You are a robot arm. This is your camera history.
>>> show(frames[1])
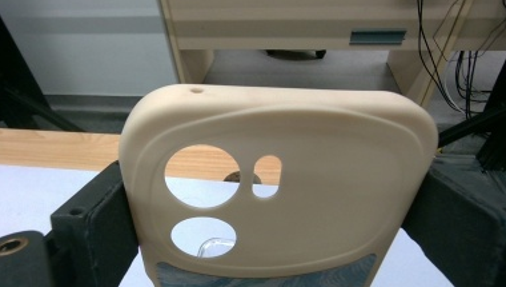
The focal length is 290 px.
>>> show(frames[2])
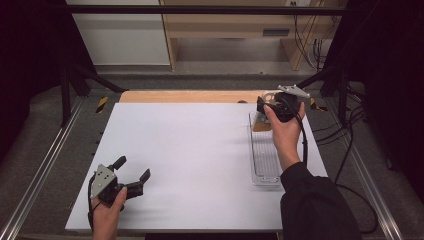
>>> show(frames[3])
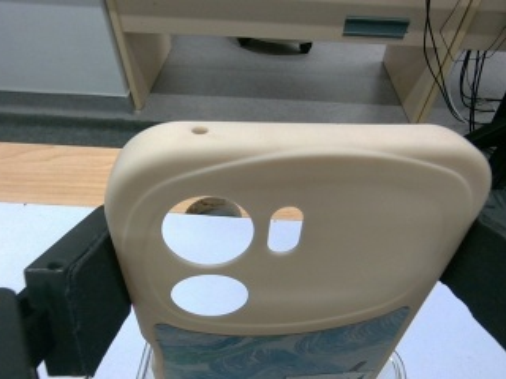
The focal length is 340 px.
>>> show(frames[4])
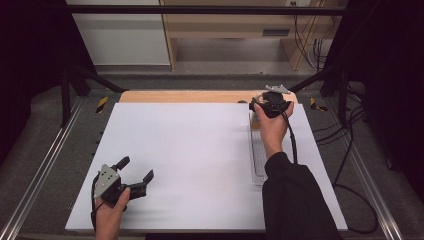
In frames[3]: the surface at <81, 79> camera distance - 135.8 centimetres.
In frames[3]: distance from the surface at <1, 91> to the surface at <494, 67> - 220.5 centimetres.
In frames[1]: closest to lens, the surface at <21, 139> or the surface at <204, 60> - The surface at <21, 139>.
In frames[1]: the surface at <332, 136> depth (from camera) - 6.6 centimetres.
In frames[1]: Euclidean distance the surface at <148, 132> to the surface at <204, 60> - 180.5 centimetres.
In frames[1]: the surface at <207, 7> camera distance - 123.3 centimetres.
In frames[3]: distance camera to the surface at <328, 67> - 176.3 centimetres.
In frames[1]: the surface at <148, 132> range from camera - 6.2 centimetres.
